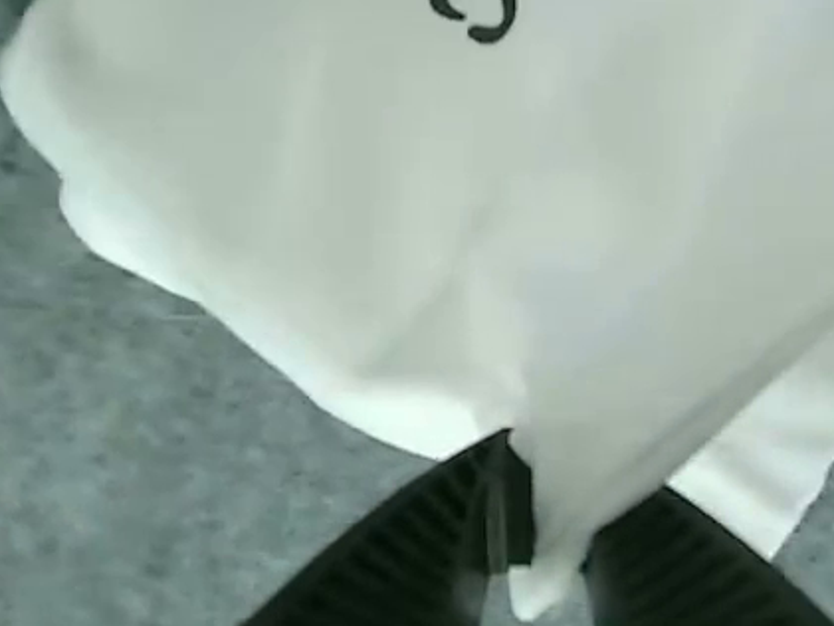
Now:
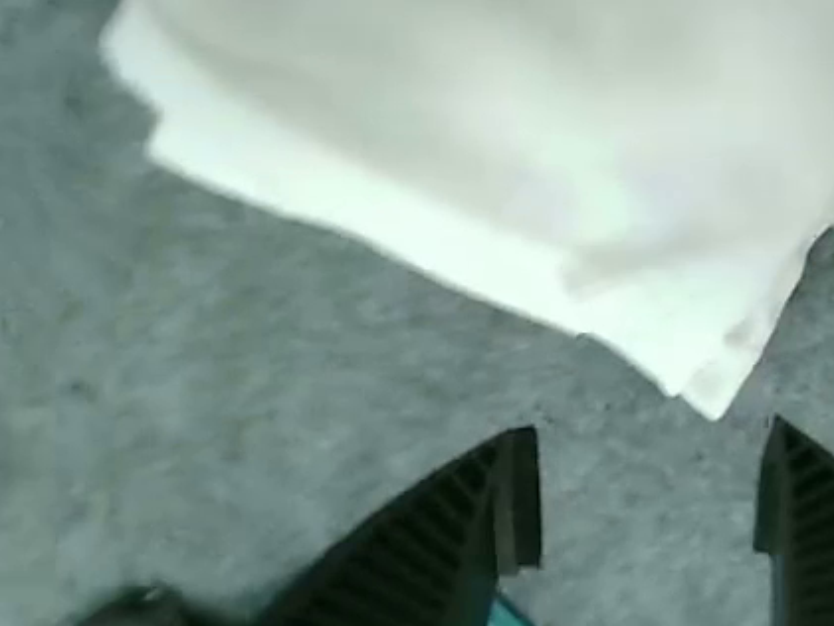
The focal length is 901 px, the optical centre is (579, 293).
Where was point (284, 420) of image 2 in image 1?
[227, 532]
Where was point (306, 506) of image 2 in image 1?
hidden
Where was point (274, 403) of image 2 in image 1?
[217, 513]
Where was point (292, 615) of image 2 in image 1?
on the gripper
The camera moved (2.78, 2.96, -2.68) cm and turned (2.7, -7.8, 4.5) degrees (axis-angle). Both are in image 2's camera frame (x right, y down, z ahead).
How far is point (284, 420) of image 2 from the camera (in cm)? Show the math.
Same point in image 1: (227, 532)
Lens distortion: small
With the camera's turn undone = (227, 532) rotated by (-2.7, 7.8, -4.5) degrees = (379, 589)
Disparity in y = 589 − 420 = 169 px
Pixels from centre = 589 − 293 = 296 px
Depth = (focal length × move down − pixels from centre × move ahead) / disparity = (901 × 2.96 − 296 × (-2.68)) / 169 = (2666.96 − (-793.28)) / 169 = 3460.24 / 169 = 20.5 cm
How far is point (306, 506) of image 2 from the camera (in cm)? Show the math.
Same point in image 1: hidden, so can't triangulate
Depth ≈ 21.4 cm
